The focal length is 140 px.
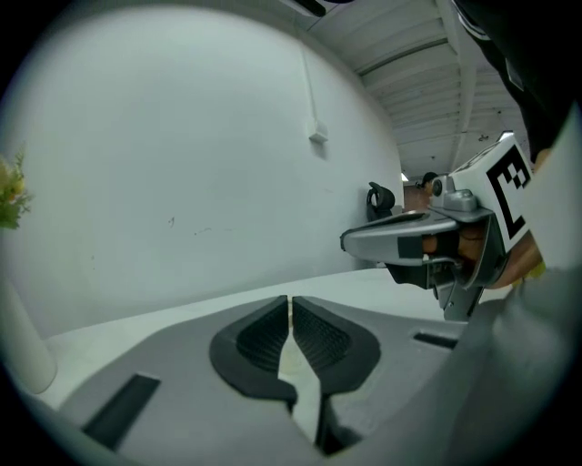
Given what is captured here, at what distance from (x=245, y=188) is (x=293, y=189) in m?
0.18

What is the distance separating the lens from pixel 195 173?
29.6cm

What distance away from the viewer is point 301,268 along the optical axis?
1.703 ft

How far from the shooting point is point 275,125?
0.43 m

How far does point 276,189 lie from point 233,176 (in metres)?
0.15

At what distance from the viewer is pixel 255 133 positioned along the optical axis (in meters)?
0.39

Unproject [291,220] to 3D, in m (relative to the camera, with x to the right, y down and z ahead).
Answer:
(-0.002, -0.040, 0.485)

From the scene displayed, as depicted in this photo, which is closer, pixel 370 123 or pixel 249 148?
pixel 249 148

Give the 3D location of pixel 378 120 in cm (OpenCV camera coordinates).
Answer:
(104.4, -134.3, 121.2)

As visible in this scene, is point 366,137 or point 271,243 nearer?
point 271,243

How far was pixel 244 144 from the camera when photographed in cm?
36.8

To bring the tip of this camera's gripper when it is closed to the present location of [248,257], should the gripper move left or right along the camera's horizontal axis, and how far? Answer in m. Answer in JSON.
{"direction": "left", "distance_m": 0.136}

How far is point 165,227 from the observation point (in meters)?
0.26

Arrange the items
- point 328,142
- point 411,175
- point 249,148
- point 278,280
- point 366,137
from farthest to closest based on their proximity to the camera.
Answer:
1. point 411,175
2. point 366,137
3. point 328,142
4. point 278,280
5. point 249,148

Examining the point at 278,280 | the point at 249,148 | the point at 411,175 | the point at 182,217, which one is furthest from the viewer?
the point at 411,175

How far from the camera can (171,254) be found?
0.27 metres

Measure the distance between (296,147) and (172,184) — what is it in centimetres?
43.8

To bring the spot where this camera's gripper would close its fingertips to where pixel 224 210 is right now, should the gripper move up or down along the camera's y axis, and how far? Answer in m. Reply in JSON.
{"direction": "up", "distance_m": 0.111}

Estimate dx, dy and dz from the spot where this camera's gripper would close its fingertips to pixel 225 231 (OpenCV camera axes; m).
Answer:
(-0.191, -0.054, 0.242)

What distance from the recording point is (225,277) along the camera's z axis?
35.0 cm

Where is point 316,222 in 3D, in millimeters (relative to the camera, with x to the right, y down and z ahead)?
(99, -39, 561)

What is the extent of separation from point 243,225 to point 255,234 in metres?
0.05

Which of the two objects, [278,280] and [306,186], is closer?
[278,280]

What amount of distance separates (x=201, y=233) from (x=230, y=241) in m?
0.08

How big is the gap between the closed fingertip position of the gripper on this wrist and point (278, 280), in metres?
0.37

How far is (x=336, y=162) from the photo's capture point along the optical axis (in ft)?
2.13

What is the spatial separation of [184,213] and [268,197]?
24.7 centimetres
